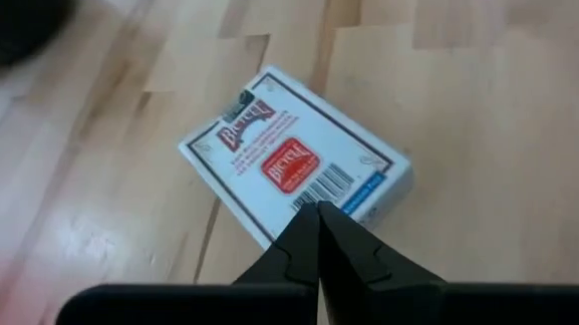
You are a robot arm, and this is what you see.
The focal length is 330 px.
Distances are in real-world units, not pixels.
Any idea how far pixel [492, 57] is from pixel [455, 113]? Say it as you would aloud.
four centimetres

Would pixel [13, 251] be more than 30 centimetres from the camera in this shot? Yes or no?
no

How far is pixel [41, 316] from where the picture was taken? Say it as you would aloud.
seventeen centimetres

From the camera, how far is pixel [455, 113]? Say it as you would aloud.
fifteen centimetres

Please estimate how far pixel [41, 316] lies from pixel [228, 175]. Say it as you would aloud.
thirteen centimetres

